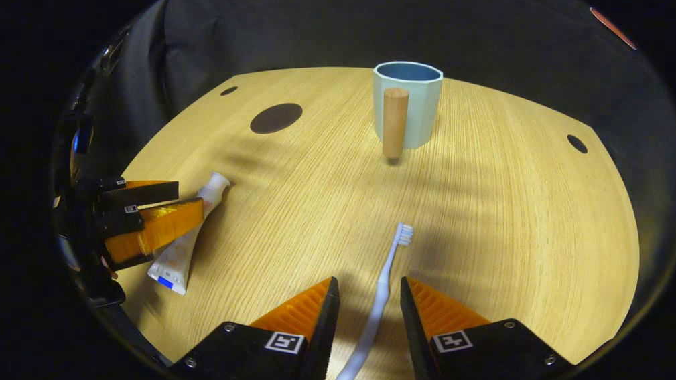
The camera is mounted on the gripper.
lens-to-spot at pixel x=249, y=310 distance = 6.7 inches
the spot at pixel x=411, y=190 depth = 9.1 inches
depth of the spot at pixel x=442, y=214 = 8.0 inches
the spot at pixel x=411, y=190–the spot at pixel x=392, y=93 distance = 4.8 inches
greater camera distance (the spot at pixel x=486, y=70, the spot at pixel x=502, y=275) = the spot at pixel x=486, y=70
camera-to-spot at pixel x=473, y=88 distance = 14.0 inches
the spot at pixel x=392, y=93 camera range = 7.3 inches
